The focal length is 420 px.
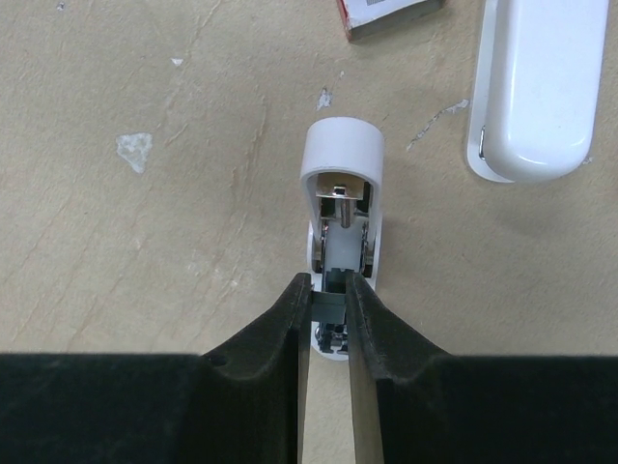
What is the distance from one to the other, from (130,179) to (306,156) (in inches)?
4.38

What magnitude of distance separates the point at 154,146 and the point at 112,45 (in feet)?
0.148

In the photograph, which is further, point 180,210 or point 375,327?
point 180,210

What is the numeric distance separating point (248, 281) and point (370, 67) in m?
0.104

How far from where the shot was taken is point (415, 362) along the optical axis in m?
0.071

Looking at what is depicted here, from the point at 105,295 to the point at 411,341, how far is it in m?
0.164

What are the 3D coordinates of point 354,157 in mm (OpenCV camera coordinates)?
(12, -19, 105)

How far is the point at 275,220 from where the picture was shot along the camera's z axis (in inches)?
7.20

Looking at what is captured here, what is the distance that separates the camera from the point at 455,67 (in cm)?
16.3

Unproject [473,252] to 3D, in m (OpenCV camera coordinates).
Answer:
(0.069, 0.009, 0.172)

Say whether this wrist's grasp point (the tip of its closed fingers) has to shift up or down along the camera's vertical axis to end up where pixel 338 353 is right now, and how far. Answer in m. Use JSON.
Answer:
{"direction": "down", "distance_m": 0.033}

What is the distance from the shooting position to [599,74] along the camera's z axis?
0.116m

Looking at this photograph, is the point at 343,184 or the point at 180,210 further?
the point at 180,210

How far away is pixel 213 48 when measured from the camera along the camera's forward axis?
0.176 metres

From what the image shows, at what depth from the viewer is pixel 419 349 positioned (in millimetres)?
79

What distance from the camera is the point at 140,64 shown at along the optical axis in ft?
0.596

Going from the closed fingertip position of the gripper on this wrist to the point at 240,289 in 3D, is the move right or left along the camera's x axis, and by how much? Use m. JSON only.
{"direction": "left", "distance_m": 0.037}

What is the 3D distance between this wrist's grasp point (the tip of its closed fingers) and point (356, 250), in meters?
0.016

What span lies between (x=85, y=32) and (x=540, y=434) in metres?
0.215

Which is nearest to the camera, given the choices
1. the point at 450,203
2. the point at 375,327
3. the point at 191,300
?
the point at 375,327

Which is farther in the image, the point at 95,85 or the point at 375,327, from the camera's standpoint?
the point at 95,85

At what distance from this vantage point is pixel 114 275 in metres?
0.198

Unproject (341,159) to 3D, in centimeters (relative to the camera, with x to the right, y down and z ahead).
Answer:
(0.8, -1.8, 10.4)

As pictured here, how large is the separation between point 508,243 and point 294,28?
124 millimetres

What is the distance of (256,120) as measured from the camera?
178 millimetres

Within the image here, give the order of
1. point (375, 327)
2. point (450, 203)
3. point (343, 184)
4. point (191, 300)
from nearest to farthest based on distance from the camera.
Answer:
point (375, 327) → point (343, 184) → point (450, 203) → point (191, 300)

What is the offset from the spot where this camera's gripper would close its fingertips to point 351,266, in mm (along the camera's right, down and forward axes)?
(9, -5, 8)
